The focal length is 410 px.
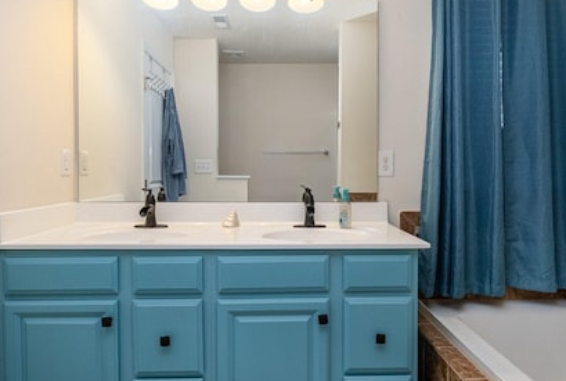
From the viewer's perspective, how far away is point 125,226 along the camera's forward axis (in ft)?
6.39

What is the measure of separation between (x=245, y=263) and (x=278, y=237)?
338 mm

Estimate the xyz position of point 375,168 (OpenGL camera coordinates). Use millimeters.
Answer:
(454, 111, -2014)

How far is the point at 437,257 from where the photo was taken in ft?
6.09

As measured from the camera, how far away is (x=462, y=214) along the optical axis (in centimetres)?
182

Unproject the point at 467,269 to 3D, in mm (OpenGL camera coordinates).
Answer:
(821, -348, -1859)

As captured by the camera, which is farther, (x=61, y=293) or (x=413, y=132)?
(x=413, y=132)

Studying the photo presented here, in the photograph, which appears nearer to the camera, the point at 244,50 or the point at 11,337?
the point at 11,337

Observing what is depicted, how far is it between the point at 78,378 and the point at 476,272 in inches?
65.3

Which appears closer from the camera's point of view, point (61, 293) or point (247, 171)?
point (61, 293)

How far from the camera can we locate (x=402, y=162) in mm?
2019

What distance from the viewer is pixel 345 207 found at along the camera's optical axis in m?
1.93

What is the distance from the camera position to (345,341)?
1.53m

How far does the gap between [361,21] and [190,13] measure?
32.7 inches

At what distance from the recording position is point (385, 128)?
2.00 metres

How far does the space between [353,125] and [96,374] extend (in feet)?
4.88

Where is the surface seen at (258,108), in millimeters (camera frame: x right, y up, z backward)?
(-122, 405, -2018)

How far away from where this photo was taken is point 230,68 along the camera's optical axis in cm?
201

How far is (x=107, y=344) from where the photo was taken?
4.93 feet

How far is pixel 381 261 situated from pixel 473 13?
1213mm

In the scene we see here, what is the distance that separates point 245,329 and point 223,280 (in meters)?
0.19
